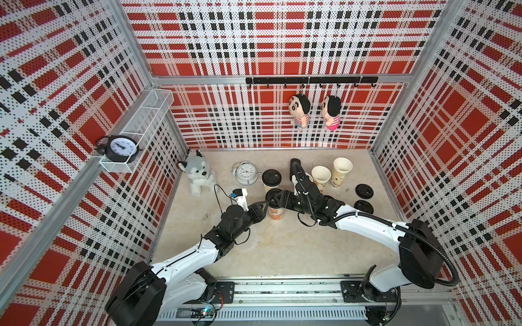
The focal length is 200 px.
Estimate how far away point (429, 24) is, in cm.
77.1
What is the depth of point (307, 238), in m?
0.888
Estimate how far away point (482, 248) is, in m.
0.641
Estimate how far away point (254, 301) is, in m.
0.738
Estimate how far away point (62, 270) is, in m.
0.536
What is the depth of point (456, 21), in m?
0.724
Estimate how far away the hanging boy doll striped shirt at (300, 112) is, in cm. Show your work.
Physical size ≈ 16.7 cm
Endpoints: (300, 94), (300, 129)
Size in pixels = 129 − 94 = 35 px
Distance from the camera = focal length × physical size ÷ size in pixels = 200 × 16.7 ÷ 35 = 95.4 cm
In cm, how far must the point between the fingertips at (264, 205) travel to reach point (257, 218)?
10.9
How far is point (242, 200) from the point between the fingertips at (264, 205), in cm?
12.3
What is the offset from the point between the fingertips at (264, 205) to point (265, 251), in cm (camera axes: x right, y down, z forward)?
0.5, 20.4, 2.9
